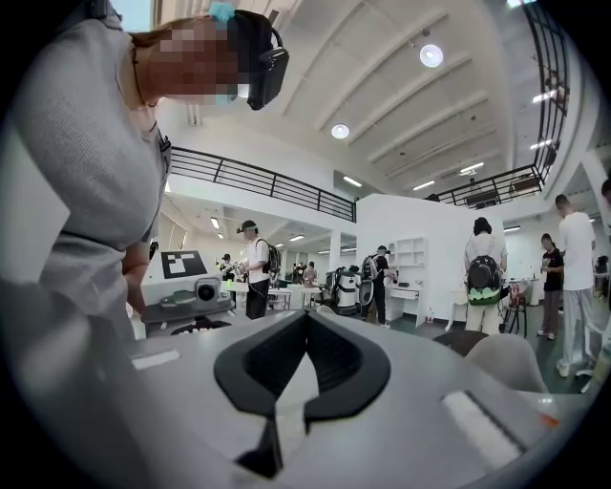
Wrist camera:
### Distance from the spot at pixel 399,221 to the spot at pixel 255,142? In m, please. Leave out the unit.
4.73

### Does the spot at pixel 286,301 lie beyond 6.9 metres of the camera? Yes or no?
no

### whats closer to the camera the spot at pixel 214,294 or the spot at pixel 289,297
spot at pixel 214,294

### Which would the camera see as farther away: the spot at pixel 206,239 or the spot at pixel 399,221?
spot at pixel 206,239

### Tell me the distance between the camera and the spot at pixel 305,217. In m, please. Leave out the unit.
3.93

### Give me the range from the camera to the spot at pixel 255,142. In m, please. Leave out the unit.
3.78

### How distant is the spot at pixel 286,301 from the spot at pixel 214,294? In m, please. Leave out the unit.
3.93

